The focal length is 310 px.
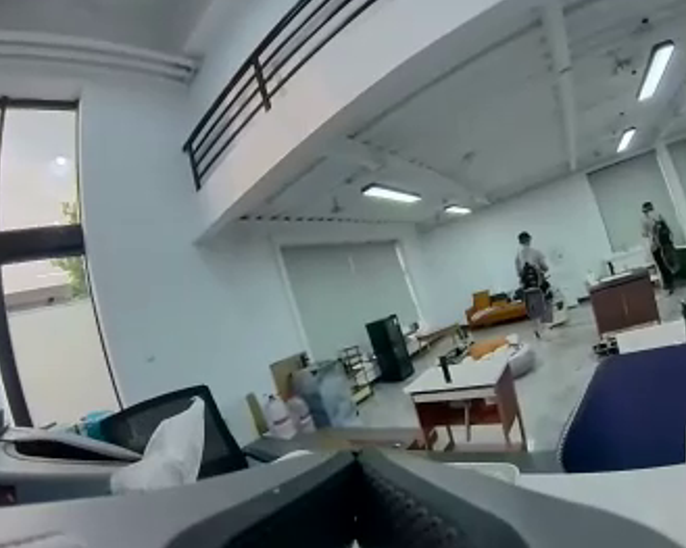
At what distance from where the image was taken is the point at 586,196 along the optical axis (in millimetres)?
4391

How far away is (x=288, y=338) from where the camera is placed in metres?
4.015

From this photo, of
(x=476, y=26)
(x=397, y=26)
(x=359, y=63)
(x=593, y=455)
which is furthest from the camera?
(x=359, y=63)

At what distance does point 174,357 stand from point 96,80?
3.517 m

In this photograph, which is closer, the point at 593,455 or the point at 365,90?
the point at 593,455

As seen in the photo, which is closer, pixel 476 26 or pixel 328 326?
pixel 476 26

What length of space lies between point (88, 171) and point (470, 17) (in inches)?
145.99

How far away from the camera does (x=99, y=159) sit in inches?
115.83

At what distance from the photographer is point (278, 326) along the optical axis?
3.972m

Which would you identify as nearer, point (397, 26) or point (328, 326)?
point (397, 26)

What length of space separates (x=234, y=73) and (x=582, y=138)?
4.572 metres

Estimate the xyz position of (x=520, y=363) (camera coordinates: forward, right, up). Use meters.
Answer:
(3.137, 1.991, -0.993)

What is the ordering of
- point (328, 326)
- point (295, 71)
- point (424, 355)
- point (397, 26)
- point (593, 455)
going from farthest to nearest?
point (424, 355) → point (328, 326) → point (295, 71) → point (397, 26) → point (593, 455)

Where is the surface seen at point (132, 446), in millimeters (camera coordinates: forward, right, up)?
(1003, -834, -659)

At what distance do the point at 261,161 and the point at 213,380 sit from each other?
2.303m

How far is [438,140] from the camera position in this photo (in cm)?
320.0

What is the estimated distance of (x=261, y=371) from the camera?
11.823ft

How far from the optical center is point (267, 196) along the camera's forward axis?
11.725 feet

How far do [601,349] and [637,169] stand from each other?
334.8 centimetres

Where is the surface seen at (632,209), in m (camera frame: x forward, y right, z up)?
(3.918, 4.648, 1.136)

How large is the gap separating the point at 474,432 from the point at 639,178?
16.255 feet

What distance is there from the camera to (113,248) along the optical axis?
2.871 metres

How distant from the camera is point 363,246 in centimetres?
570.0
